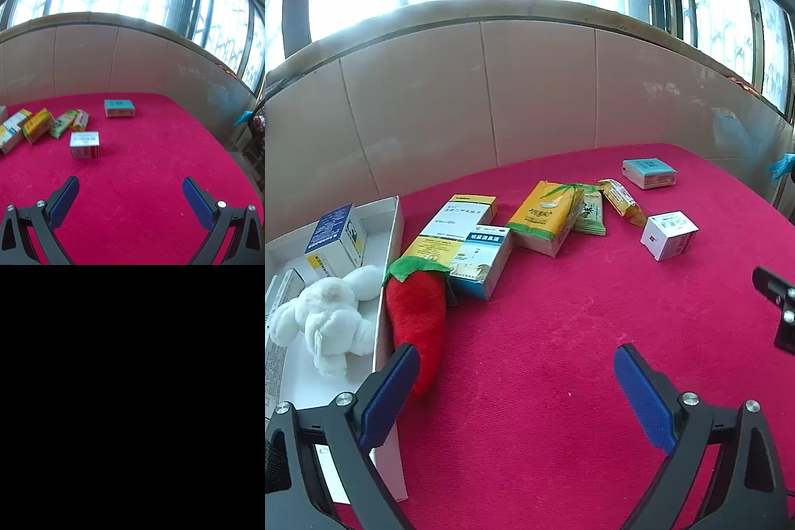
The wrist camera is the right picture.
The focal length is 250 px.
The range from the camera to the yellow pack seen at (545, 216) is 22.8 cm.
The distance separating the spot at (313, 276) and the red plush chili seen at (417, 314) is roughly 20.4 cm.
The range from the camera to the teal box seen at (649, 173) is 30.8 cm.
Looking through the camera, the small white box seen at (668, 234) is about 20.8 cm away.
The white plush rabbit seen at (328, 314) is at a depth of 13.0 cm.
